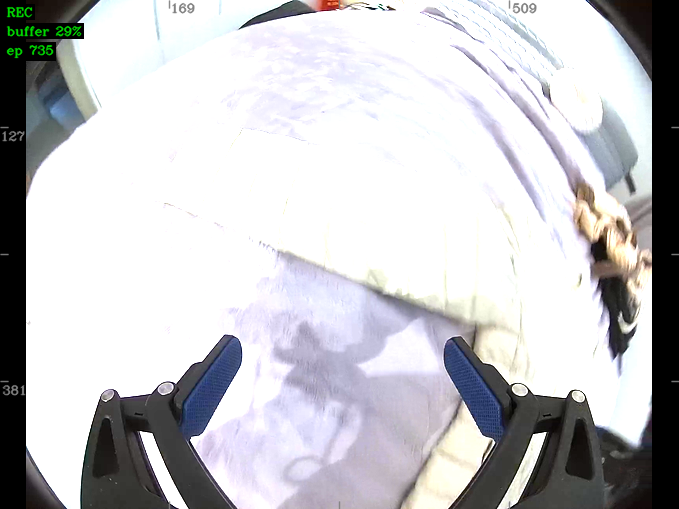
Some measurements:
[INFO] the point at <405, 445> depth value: 7.4 inches
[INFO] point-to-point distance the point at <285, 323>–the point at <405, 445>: 6.8 inches
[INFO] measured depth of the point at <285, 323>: 7.8 inches
